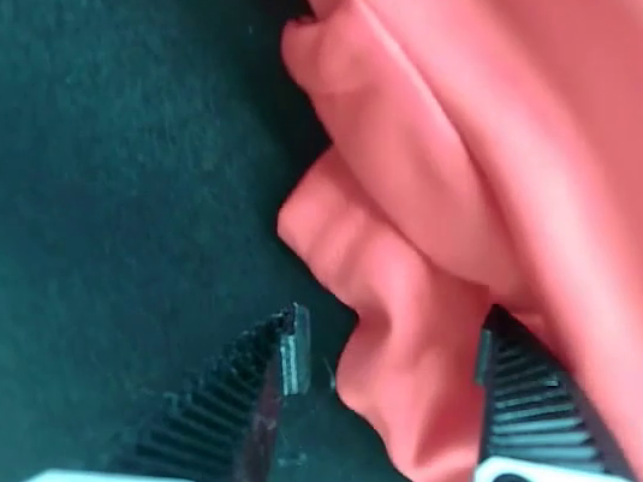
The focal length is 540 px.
[request] The surface at column 248, row 292: how much farther than the surface at column 392, row 170? Round it.
[reply] 3 cm.
[request] How far does the camera sit from the red shirt located at column 492, row 129? Round it.
[reply] It's about 10 cm away.
[request] Estimate how far from the lens the surface at column 228, row 37 is. Round it.
[reply] Approximately 12 cm.
[request] the surface at column 603, row 392 further than 15 cm from cam
True or false?
[reply] false
[request] What's the z-distance of the surface at column 588, row 257 from the camera? Round it.
[reply] Maybe 10 cm.
